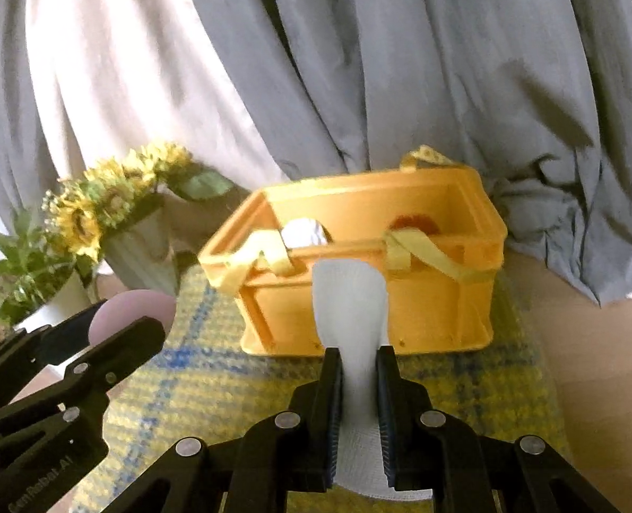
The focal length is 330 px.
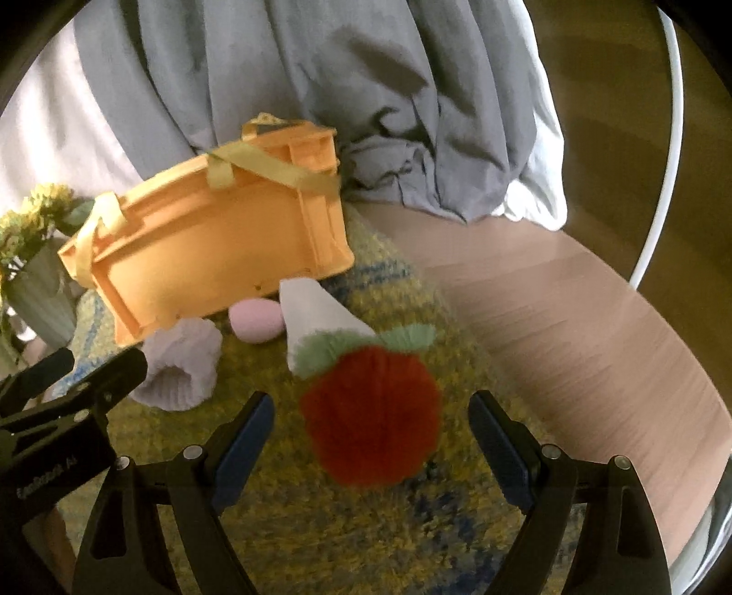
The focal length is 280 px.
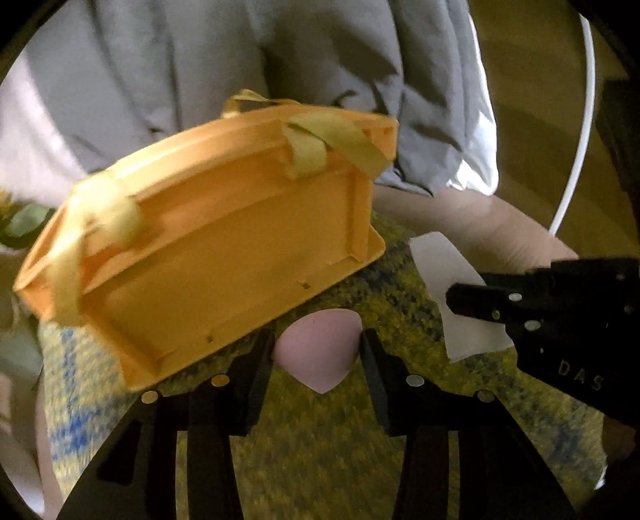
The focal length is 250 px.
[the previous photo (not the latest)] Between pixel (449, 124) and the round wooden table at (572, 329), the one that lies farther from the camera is pixel (449, 124).
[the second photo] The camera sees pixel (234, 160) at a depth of 0.16 m.
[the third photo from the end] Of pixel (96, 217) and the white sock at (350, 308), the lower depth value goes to the white sock at (350, 308).
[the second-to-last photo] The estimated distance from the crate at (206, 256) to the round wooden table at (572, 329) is 0.34 m.
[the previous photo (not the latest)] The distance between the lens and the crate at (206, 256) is 0.22 m.
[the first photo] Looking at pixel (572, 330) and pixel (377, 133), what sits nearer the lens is pixel (572, 330).
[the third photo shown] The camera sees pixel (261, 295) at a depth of 0.20 m.
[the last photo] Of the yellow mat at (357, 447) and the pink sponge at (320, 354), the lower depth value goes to the pink sponge.
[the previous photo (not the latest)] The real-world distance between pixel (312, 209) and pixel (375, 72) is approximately 0.28 m.
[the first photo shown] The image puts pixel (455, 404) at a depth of 0.27 m.
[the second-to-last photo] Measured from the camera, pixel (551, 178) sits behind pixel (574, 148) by 0.05 m.
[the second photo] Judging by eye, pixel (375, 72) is 0.30 m from the camera.
